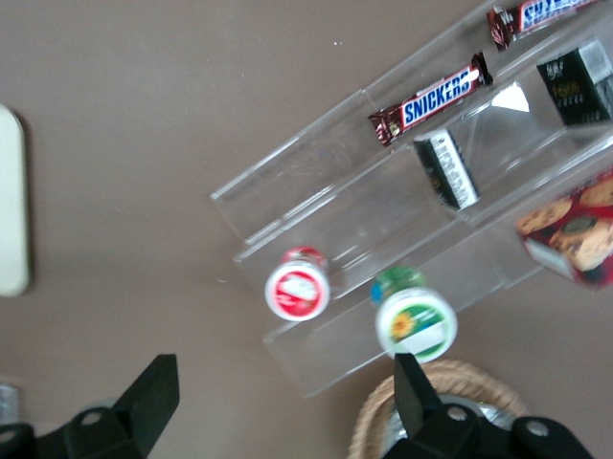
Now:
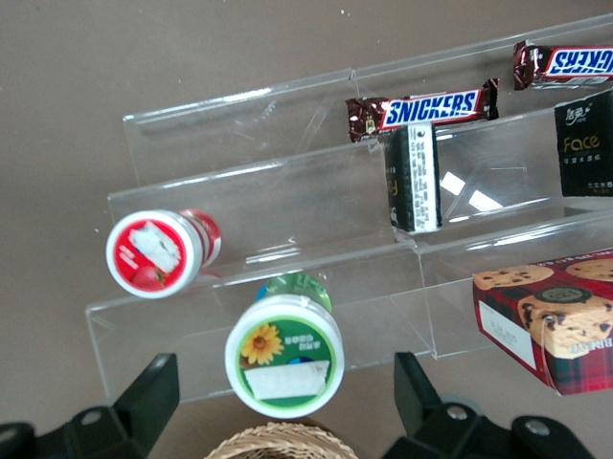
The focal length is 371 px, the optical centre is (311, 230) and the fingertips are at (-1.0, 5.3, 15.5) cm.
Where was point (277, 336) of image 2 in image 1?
[407, 318]
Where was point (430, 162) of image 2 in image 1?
[455, 156]
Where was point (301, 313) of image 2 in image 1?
[415, 300]
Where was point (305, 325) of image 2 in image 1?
[421, 306]
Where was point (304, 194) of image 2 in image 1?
[368, 205]
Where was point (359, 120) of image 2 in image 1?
[384, 128]
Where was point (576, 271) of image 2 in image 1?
[586, 200]
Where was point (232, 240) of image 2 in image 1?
[328, 255]
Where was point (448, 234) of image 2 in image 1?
[487, 197]
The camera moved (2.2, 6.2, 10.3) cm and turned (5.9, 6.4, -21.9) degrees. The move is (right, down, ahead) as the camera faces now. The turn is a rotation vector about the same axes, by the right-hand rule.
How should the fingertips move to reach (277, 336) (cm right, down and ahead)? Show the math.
Same point in image 1: (407, 318)
Lens distortion: small
With the camera's turn undone = (407, 318) rotated by (-5.9, -6.4, 21.9) degrees = (320, 379)
Shift in x = 320 - 277 = 43 px
Pixels from centre = 320 - 311 = 9 px
Depth = (focal length * move right - pixels from centre * move ahead) / shift = (371 * 2.2 - 9 * 10.3) / 43 = (816.2 - 92.7) / 43 = 723.5 / 43 = 16.8 cm
Right of the camera = (x - centre x) * depth / focal length = (277 - 311) * 16.8 / 371 = -1.5 cm
Down from the camera = (y - centre y) * depth / focal length = (336 - 230) * 16.8 / 371 = 4.8 cm
Offset = (right, down, depth) - fingertips = (-1.5, 4.8, 16.8) - (-1.0, 5.3, 15.5) = (-0.5, -0.5, 1.3) cm
Between the fingers? maybe
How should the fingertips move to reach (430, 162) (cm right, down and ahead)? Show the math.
Same point in image 1: (455, 156)
Lens distortion: small
With the camera's turn undone = (455, 156) rotated by (-5.9, -6.4, 21.9) degrees = (418, 245)
Shift in y = 245 - 162 = 83 px
Pixels from centre = 245 - 230 = 15 px
Depth = (focal length * move down - pixels from centre * move ahead) / shift = (371 * 6.2 - 15 * 10.3) / 83 = (2300.2 - 154.5) / 83 = 2145.7 / 83 = 25.9 cm
Right of the camera = (x - centre x) * depth / focal length = (430 - 311) * 25.9 / 371 = 8.3 cm
Down from the camera = (y - centre y) * depth / focal length = (162 - 230) * 25.9 / 371 = -4.7 cm
Offset = (right, down, depth) - fingertips = (8.3, -4.7, 25.9) - (-1.0, 5.3, 15.5) = (9.3, -10.0, 10.4) cm
Between the fingers? no
